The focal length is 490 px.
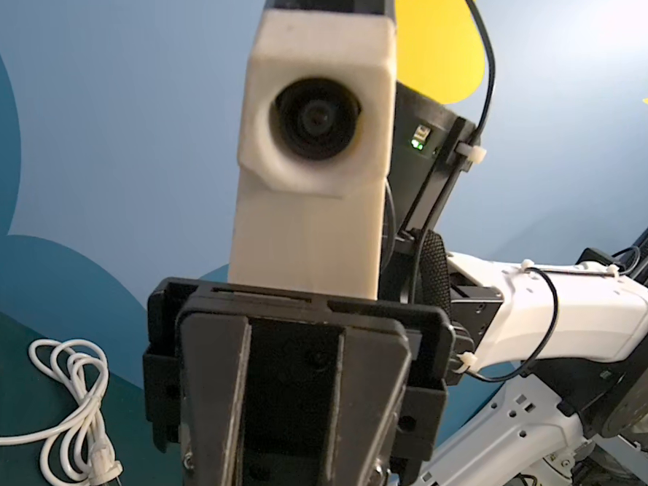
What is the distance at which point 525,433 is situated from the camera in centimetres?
44.2

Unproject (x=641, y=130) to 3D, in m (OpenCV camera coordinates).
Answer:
(0.362, -0.114, 0.653)

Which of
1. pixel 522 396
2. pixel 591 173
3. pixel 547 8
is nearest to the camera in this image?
pixel 522 396

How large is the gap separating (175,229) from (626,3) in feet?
1.79

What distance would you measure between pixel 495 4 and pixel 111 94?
0.43 metres

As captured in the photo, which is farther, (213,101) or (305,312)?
(213,101)

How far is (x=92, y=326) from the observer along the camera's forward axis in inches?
24.29

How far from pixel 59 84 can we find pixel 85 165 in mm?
85

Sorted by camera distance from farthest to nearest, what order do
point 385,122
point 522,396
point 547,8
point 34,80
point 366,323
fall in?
point 547,8 → point 34,80 → point 522,396 → point 366,323 → point 385,122

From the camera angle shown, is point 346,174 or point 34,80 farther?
point 34,80

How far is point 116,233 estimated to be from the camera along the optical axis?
23.59 inches

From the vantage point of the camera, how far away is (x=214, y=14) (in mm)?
561

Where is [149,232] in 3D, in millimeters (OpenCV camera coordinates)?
(-223, -10, 605)

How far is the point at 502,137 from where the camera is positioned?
2.076ft

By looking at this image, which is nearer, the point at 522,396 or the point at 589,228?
the point at 522,396

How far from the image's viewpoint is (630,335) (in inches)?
16.03

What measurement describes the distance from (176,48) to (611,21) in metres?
0.47

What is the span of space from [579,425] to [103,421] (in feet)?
1.51

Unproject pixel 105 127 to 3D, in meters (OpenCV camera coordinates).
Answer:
(-0.258, -0.123, 0.574)

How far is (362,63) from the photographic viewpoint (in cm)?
11.2

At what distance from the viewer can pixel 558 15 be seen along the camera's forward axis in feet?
2.00

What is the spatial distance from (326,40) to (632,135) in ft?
2.12

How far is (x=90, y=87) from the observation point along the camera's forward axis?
0.56 m
